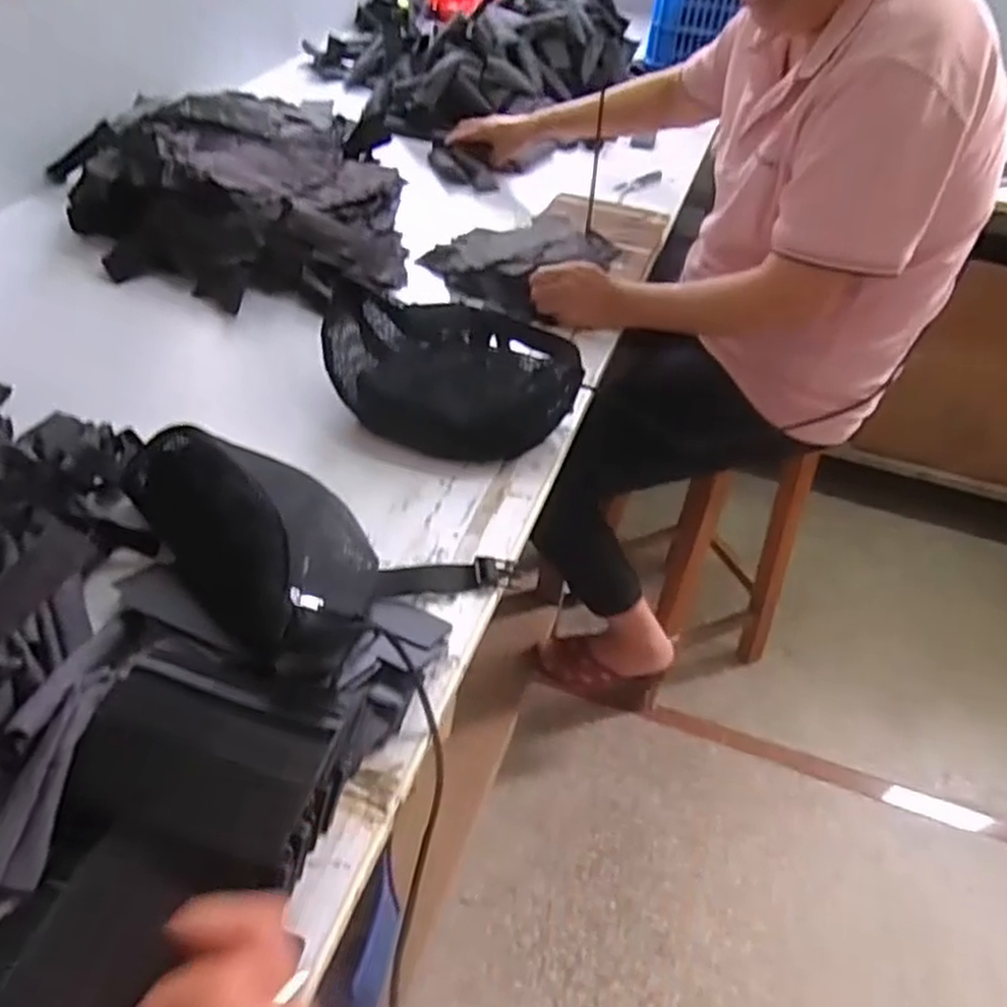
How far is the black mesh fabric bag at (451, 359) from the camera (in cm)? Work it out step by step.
Edge pixels: (320, 340), (576, 400)
Actual size ≈ 27.0 cm
Size in the image = √((576 - 320)² + (400 - 340)²) = 263 px
Focal length ≈ 780 px
Distance = focal length · actual size / size in the image = 780 · 27.0 / 263 = 80.1 cm
